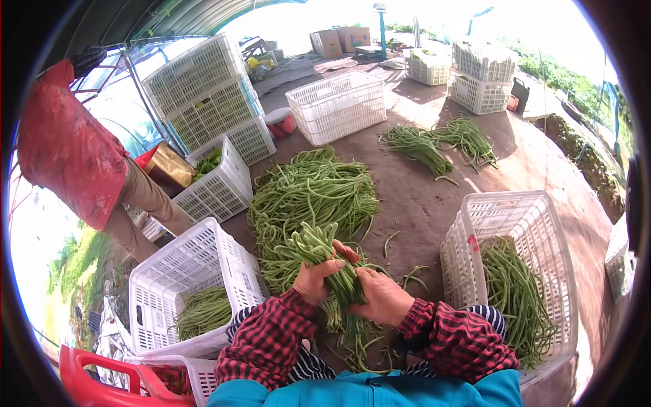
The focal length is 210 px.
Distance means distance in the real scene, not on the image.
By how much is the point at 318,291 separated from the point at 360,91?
4.025 feet

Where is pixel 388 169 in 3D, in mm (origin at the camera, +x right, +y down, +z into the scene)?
(343, -191, 1082)

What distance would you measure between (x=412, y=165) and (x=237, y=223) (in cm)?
105.3

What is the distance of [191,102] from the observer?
0.96m

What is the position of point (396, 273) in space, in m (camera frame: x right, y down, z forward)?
(0.276, 0.268, 0.751)

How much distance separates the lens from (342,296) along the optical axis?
33.7cm

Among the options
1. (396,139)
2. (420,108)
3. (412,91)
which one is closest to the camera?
(396,139)

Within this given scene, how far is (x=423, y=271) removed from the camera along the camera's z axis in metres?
0.72

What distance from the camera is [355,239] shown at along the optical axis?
0.91m

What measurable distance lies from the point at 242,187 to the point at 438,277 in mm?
1044

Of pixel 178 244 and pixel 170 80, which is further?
pixel 170 80

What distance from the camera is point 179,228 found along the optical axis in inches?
33.99

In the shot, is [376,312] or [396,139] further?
[396,139]

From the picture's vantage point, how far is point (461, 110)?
1.30 meters

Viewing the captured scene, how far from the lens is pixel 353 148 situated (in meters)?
1.25

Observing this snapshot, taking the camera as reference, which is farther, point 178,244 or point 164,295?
point 164,295

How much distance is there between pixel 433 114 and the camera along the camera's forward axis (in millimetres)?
1306

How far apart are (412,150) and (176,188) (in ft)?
4.90

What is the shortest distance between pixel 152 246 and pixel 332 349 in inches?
37.82

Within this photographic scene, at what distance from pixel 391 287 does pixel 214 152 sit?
1.17 meters

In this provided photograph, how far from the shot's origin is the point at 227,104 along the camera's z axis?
1.09 meters

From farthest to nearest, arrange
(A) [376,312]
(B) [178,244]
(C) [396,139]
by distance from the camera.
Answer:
(C) [396,139] > (B) [178,244] > (A) [376,312]

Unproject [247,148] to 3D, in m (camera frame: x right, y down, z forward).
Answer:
(-0.503, -0.361, 1.237)
